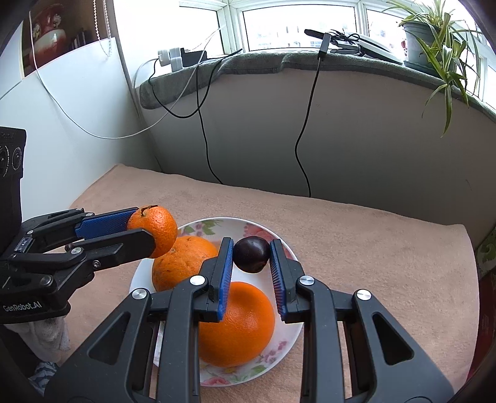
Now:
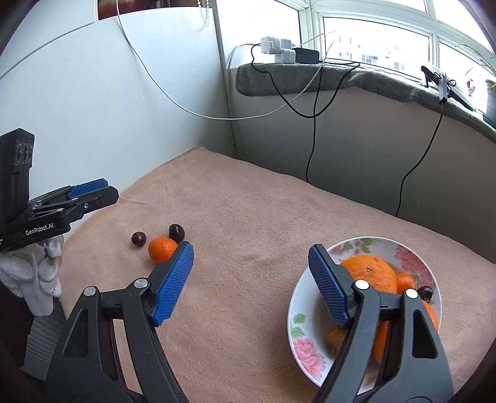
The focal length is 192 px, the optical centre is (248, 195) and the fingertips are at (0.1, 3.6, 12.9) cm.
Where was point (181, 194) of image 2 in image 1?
[99, 208]
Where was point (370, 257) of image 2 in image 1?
[185, 238]
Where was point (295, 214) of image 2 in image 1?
[168, 208]
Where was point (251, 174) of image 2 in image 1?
[148, 180]
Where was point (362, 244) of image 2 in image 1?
[203, 226]
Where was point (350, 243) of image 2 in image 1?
[190, 226]
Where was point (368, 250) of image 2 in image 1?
[211, 231]
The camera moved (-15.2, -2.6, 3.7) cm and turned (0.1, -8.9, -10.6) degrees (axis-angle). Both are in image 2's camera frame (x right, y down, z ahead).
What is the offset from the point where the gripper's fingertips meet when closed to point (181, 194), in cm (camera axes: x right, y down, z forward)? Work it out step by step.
In image 1: (99, 208)
Lens distortion: too large to triangulate
Depth ≈ 33.8 cm
Right of the camera ≈ -12.4 cm
Down from the camera ≈ -0.3 cm
Offset = (right, down, depth) - fingertips = (-12.4, -0.3, 33.8) - (0.1, 3.6, 12.9) = (-12.5, -3.9, 20.9) cm
Is that point where the fingertips would close? no
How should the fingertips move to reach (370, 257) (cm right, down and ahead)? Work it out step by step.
In image 1: (185, 238)
Lens distortion: too large to triangulate
Depth ≈ 14.3 cm
Right of the camera ≈ 11.1 cm
Down from the camera ≈ 5.7 cm
Offset = (right, down, depth) - fingertips = (11.1, 5.7, 14.3) - (0.1, 3.6, 12.9) = (11.0, 2.1, 1.4) cm
Is that point where the fingertips would close? no
